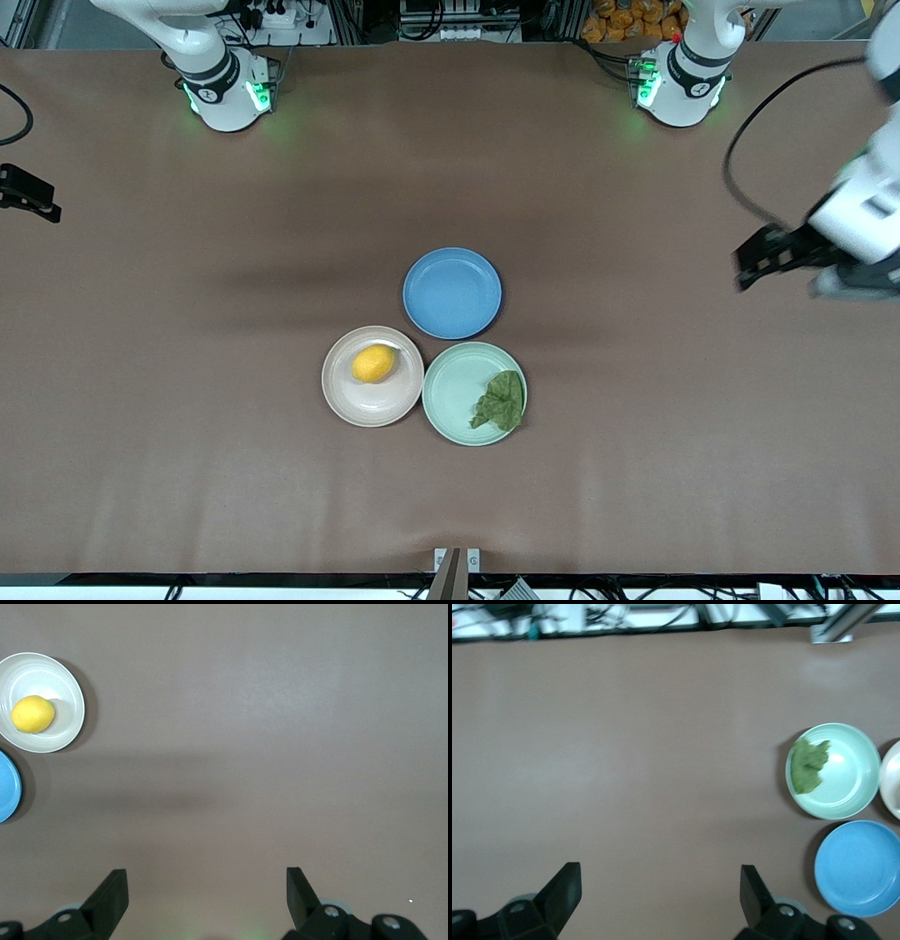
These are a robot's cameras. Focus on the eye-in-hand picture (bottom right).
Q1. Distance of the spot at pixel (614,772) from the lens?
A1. Approx. 55.9 centimeters.

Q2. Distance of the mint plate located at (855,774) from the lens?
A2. Approx. 57.6 centimeters.

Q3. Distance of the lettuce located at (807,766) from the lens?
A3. Approx. 55.5 centimeters.

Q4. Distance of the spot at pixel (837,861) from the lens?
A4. Approx. 56.1 centimeters.

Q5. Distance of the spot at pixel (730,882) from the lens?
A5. Approx. 56.3 centimeters.

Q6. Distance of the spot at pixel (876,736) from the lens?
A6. Approx. 58.6 centimeters.

